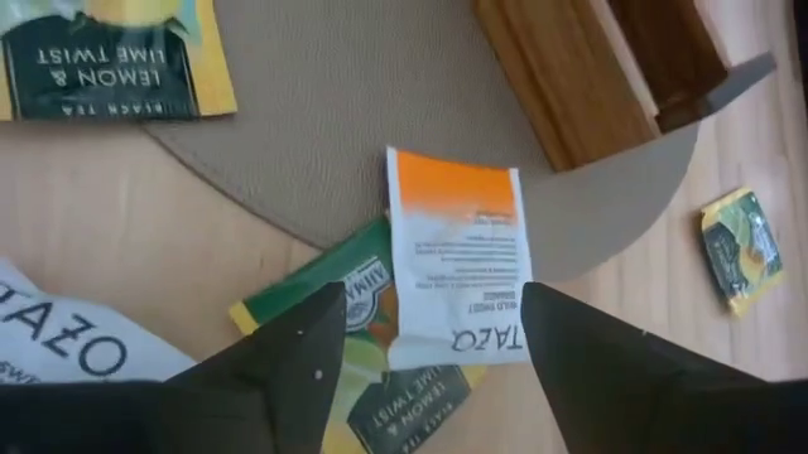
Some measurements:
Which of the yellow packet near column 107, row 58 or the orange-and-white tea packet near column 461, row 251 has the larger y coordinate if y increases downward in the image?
the orange-and-white tea packet
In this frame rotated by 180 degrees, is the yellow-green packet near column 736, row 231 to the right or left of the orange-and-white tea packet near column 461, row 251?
left
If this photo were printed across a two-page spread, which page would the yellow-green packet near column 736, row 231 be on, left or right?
right
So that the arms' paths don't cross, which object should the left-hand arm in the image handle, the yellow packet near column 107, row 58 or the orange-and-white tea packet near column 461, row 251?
the yellow packet
